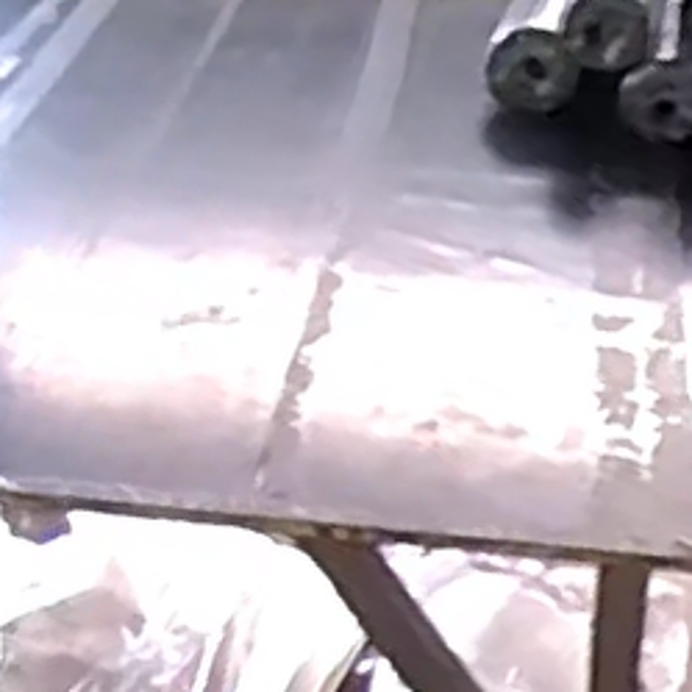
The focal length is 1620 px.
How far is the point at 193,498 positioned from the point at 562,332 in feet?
1.211

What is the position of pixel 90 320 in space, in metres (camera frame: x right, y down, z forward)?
(-0.189, -0.018, 1.212)

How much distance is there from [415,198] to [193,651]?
1.648 feet

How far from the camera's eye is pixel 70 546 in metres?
1.651

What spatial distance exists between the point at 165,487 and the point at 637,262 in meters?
0.546

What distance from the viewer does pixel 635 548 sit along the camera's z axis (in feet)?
3.455

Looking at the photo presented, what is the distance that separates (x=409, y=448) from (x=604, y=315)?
0.272m

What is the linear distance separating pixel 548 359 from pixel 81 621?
623 millimetres

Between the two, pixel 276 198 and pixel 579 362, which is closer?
pixel 579 362

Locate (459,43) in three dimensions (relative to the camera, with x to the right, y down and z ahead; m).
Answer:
(0.127, -0.333, 1.839)

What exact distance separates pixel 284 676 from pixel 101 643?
0.189 metres

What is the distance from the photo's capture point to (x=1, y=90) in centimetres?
165.3

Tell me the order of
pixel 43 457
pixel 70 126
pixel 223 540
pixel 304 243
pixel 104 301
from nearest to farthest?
pixel 43 457
pixel 104 301
pixel 304 243
pixel 70 126
pixel 223 540

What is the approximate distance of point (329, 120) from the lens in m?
1.673

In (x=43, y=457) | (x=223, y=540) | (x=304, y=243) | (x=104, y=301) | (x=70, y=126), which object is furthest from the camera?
(x=223, y=540)

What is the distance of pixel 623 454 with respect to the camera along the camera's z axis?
1161mm

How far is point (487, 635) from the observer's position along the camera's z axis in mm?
1653

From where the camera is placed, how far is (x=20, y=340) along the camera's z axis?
3.848ft

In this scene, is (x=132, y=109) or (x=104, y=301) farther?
(x=132, y=109)

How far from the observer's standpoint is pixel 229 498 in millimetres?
1097

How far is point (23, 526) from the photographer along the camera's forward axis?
115.9cm

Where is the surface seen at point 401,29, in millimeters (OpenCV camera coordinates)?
(63, -356, 1879)

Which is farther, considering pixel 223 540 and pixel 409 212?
pixel 223 540
